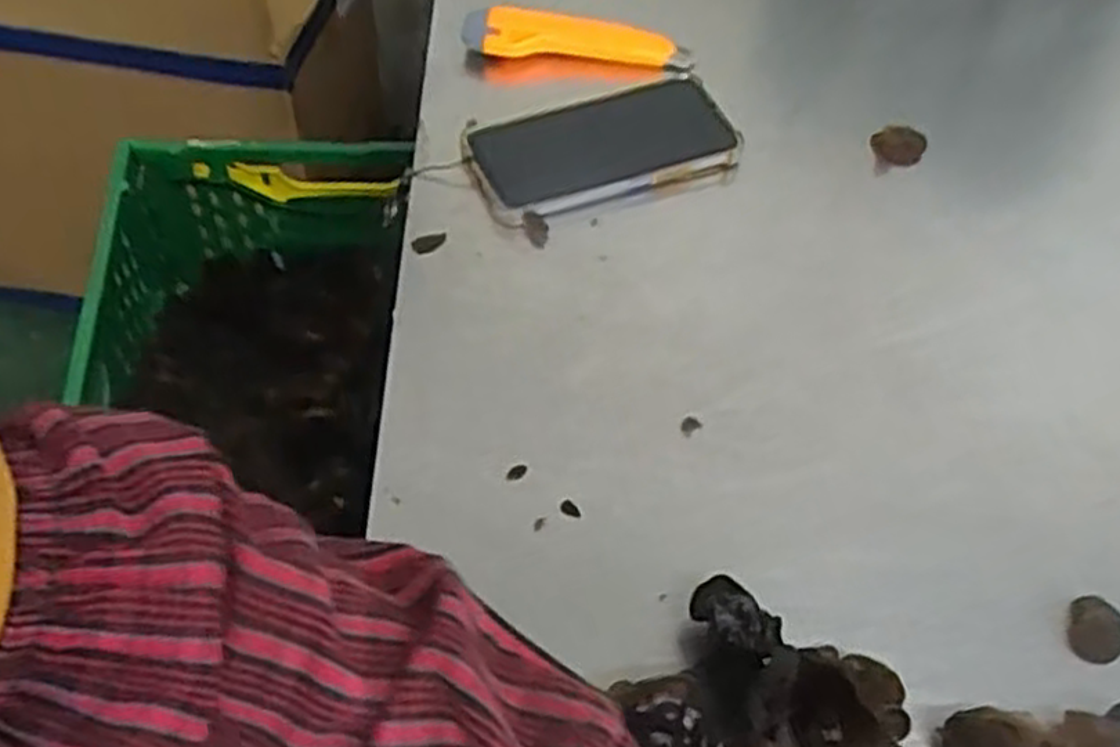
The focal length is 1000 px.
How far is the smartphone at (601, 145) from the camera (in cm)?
61.6
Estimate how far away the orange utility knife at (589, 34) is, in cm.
66.2
